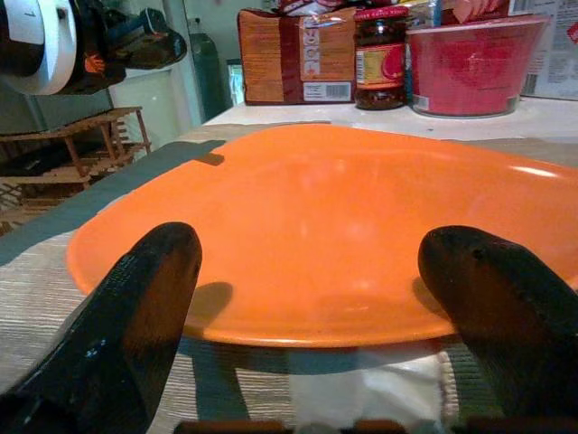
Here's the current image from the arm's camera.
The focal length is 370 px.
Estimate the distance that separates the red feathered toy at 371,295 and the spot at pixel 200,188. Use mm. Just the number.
Not in the image.

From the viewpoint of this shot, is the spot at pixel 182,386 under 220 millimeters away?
Yes.

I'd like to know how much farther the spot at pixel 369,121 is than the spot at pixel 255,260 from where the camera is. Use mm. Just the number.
251

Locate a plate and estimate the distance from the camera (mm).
334,218, 183 millimeters

